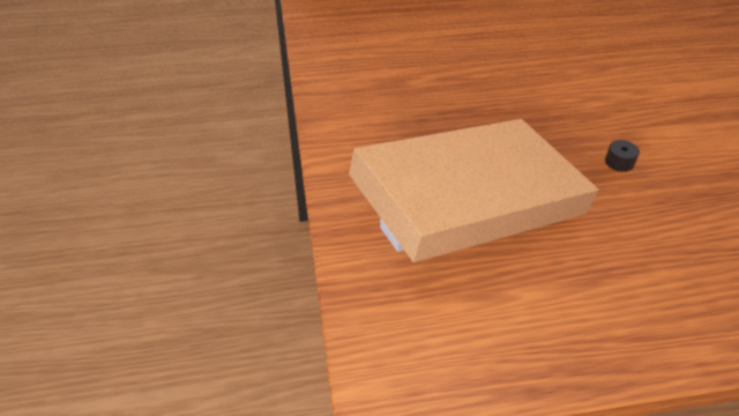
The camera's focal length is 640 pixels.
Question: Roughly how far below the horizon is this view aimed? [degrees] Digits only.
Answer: 46

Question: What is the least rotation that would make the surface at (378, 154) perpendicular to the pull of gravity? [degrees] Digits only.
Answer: 11

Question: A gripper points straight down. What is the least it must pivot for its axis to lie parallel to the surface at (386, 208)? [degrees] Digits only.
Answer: 11

